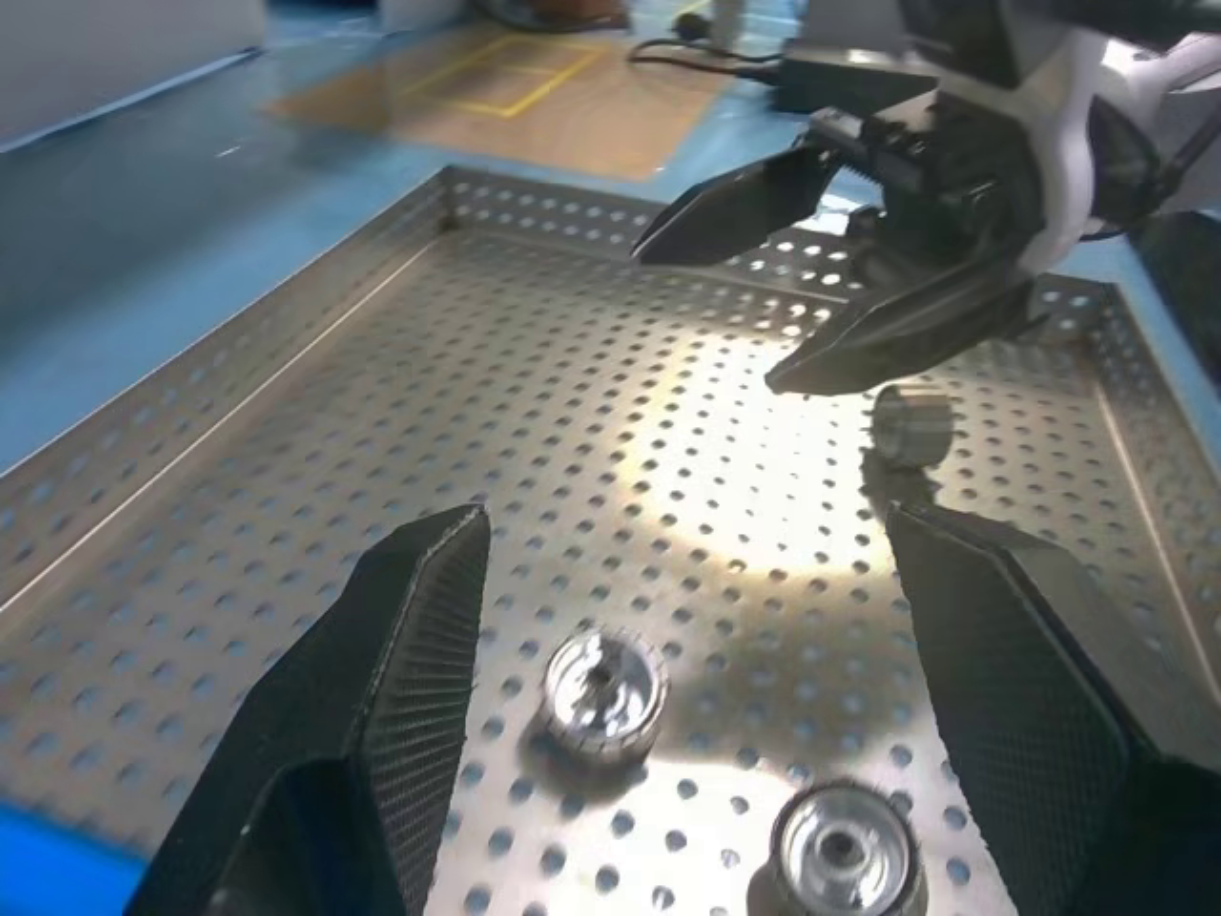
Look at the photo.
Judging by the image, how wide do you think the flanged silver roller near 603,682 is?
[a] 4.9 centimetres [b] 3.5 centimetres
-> b
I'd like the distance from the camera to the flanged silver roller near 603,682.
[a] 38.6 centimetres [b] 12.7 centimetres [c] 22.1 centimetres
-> c
